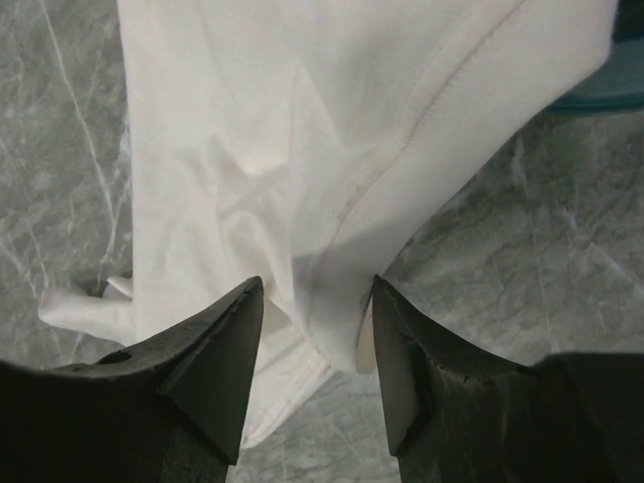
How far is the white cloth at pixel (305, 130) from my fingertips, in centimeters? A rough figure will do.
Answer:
6
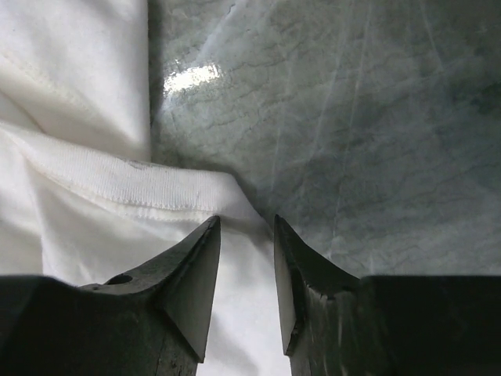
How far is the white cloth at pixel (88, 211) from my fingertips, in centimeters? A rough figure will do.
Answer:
8
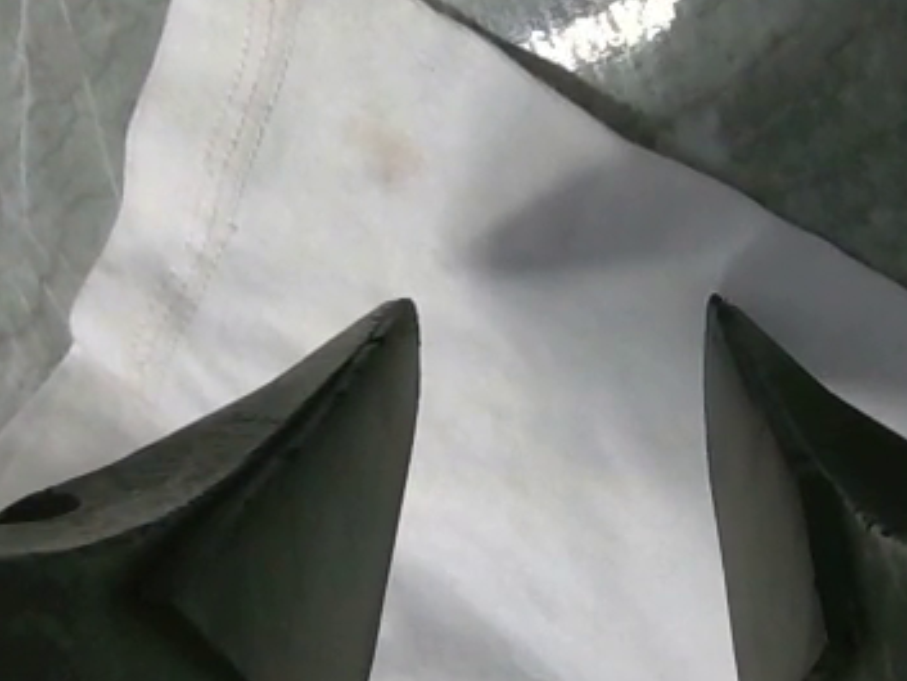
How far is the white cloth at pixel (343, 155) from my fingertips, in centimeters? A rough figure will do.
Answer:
5
